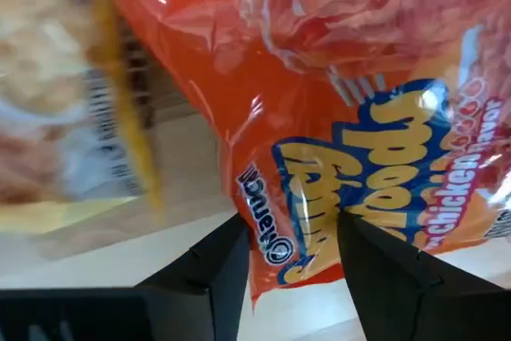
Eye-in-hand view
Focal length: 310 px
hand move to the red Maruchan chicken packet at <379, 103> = Right by 2 cm, up by 4 cm, back by 1 cm.
